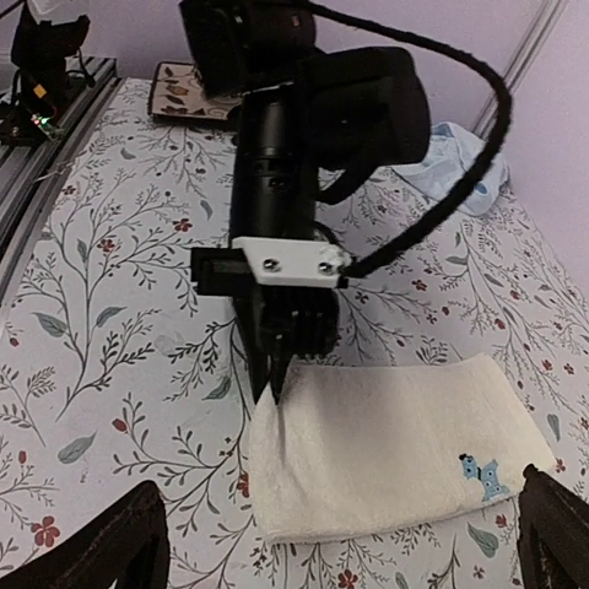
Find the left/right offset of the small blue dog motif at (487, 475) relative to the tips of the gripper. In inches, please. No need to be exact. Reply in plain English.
Relative to the jaws, the side-to-side position of the small blue dog motif at (487, 475) is 5 in to the right.
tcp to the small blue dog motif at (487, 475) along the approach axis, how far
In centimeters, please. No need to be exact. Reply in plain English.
Looking down the gripper's axis, the fingertips are behind the small blue dog motif at (487, 475) by 14 cm.
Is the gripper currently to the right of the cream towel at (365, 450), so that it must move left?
No.
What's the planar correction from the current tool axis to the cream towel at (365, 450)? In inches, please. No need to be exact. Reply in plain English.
The in-plane displacement from the gripper axis to the cream towel at (365, 450) amounts to 1 in to the right and 5 in down.
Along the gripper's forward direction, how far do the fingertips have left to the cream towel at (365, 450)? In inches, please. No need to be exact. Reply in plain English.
In the pointing direction, the distance still to close between the jaws and the cream towel at (365, 450) is 6 in.
